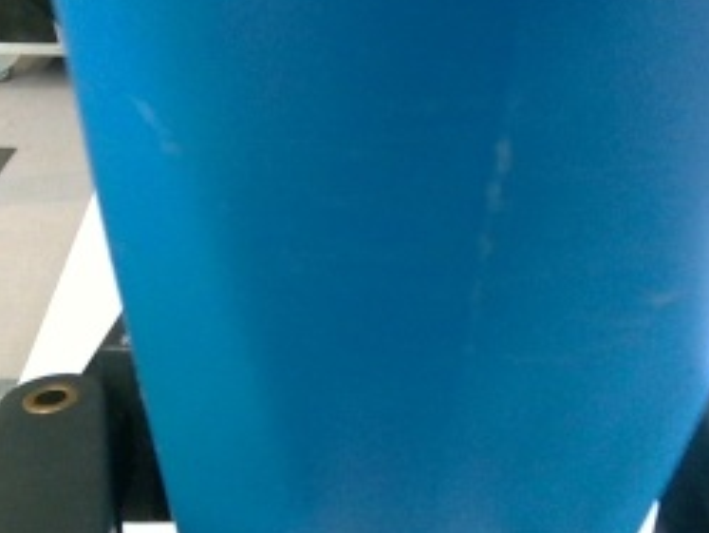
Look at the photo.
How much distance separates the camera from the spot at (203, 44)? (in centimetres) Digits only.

3.5

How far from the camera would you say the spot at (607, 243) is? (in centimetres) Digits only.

4.3

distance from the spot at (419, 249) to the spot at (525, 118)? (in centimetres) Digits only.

1.1

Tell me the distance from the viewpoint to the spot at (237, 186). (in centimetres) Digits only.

4.0

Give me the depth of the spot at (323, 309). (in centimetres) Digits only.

4.5

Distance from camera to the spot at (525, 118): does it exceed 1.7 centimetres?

Yep.

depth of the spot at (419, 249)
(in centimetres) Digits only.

4.2

